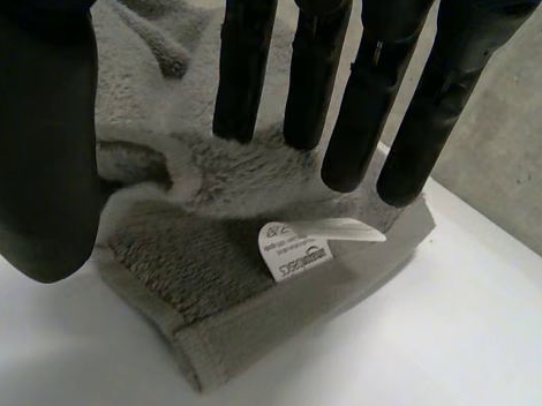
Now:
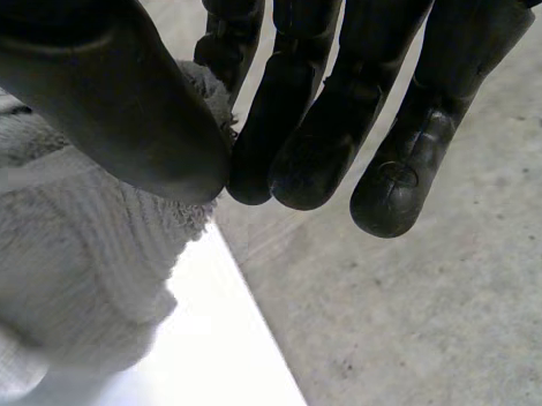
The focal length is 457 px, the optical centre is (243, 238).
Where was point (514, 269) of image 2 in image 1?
out of view
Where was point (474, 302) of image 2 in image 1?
out of view
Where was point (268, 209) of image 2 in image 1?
hidden
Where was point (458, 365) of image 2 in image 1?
out of view
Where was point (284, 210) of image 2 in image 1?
hidden
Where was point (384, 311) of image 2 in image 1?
out of view
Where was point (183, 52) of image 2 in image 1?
out of view
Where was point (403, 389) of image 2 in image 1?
out of view
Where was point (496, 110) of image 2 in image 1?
out of view
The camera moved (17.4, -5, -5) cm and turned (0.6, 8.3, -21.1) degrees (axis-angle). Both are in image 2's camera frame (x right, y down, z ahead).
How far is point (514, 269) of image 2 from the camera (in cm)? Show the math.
Match in image 1: out of view, so can't triangulate
Depth ≈ 51.5 cm
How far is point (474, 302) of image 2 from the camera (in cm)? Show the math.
Match in image 1: out of view, so can't triangulate
Depth ≈ 53.2 cm
